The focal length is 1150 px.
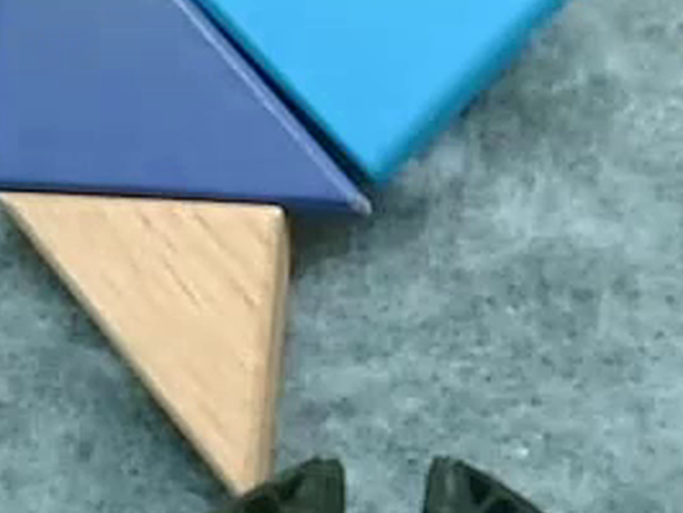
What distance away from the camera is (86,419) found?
14.0 cm

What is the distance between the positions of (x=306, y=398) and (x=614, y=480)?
37 mm

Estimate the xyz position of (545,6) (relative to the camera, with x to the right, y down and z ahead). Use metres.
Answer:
(0.023, -0.028, 0.130)

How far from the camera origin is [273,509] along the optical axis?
11.3cm

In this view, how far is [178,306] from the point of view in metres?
0.132

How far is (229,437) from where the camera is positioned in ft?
0.424

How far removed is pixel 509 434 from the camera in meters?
0.132

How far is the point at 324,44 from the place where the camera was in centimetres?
13.4

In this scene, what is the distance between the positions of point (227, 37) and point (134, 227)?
0.025m

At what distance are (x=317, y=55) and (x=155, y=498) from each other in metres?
0.055

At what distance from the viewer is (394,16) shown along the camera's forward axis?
133 millimetres

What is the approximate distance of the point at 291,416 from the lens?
0.448ft

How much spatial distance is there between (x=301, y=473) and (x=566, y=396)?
0.112 ft

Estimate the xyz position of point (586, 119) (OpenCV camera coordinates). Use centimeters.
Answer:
(2.9, -1.6, 13.6)

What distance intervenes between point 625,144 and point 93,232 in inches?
2.46

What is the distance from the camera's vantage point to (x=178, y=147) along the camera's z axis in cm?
13.5

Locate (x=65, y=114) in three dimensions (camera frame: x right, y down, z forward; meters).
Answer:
(-0.032, -0.017, 0.140)

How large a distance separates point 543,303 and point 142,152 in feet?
0.163
